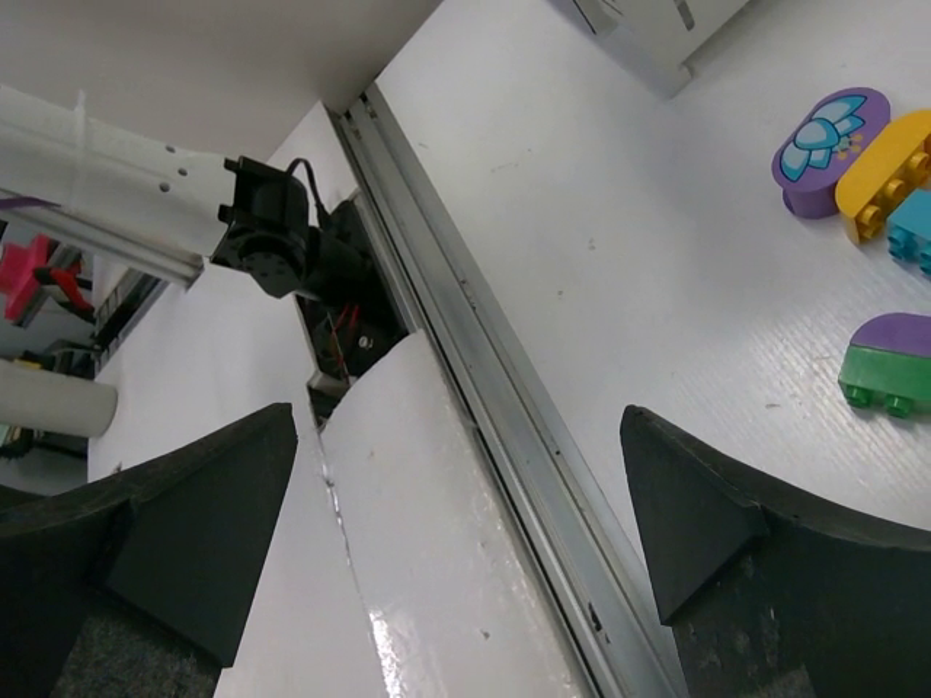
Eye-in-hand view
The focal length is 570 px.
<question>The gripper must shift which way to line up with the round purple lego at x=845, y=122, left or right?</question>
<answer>Right</answer>
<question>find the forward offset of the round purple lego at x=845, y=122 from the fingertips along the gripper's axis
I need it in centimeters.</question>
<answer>About 19.6 cm</answer>
